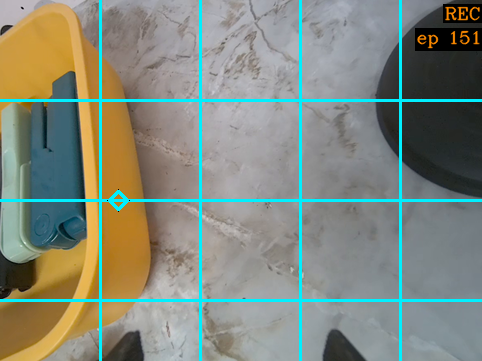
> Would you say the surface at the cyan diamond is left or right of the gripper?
left
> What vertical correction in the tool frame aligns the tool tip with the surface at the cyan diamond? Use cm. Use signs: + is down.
-0.6
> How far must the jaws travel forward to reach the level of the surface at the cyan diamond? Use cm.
8.7
